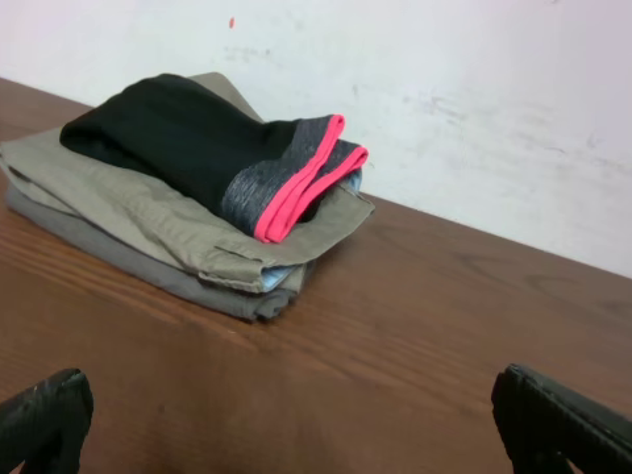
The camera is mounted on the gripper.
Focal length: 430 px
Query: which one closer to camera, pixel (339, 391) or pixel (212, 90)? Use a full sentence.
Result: Looking at pixel (339, 391) and pixel (212, 90), the camera sits closer to pixel (339, 391).
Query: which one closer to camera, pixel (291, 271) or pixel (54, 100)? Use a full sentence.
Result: Looking at pixel (291, 271) and pixel (54, 100), the camera sits closer to pixel (291, 271).
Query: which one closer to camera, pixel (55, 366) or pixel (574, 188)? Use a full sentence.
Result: Looking at pixel (55, 366) and pixel (574, 188), the camera sits closer to pixel (55, 366).
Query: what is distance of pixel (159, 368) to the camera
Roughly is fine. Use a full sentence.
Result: The estimated depth of pixel (159, 368) from the camera is 28 cm.
